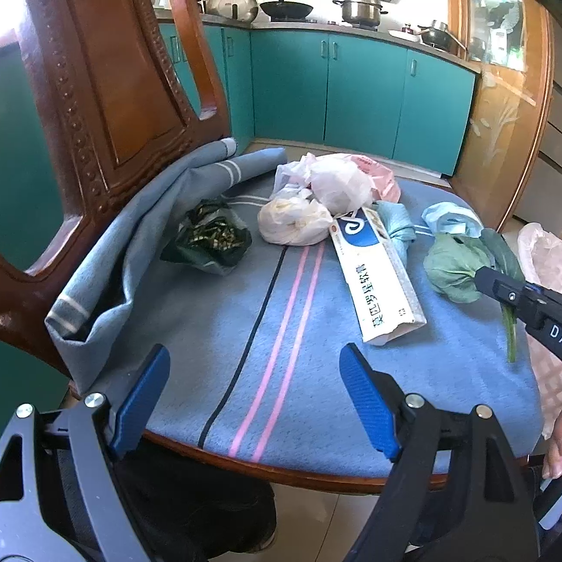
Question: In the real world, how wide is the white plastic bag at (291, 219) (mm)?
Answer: 70 millimetres

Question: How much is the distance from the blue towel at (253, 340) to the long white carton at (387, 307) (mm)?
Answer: 104 millimetres

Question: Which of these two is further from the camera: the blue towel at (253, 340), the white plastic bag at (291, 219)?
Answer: the white plastic bag

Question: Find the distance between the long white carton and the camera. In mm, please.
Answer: 177 millimetres

